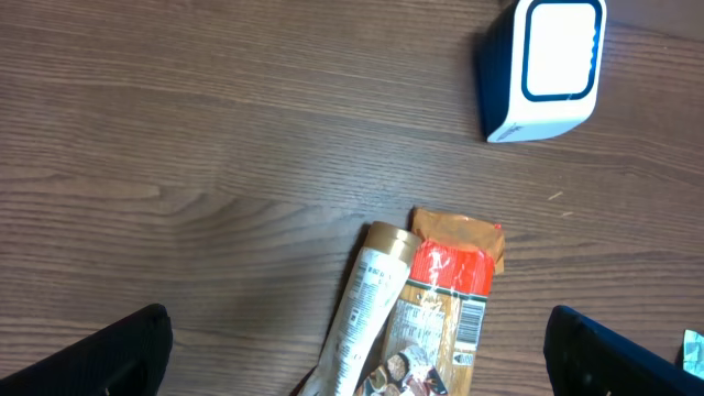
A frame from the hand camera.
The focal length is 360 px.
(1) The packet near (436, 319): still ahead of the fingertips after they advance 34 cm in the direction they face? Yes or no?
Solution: No.
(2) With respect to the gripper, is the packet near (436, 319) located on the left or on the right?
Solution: Right.
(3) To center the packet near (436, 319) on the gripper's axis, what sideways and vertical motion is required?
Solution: 7.3 cm to the right; 16.3 cm down.
